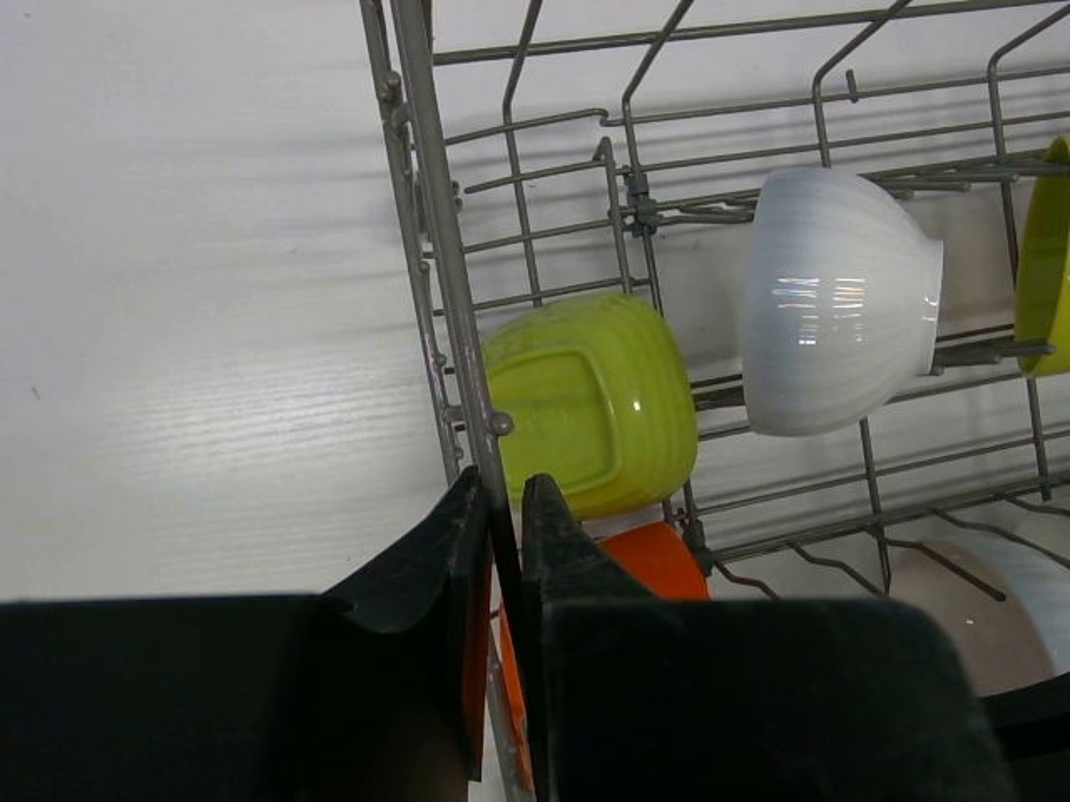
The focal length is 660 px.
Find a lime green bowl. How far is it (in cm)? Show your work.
Position in the image: (585, 401)
Edges: (573, 298), (613, 515)
Apparent size = √((613 − 573)² + (515 − 298)²) = 221 px
Actual size ≈ 9.4 cm
Distance = focal length × actual size ÷ apparent size = 660 × 9.4 ÷ 221 = 28.1 cm
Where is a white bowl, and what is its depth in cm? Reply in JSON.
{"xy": [836, 301], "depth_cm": 23.6}
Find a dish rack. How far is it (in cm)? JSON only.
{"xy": [438, 219], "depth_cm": 12.7}
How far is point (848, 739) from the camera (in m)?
0.030
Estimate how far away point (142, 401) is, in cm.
33.8
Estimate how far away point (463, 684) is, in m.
0.077
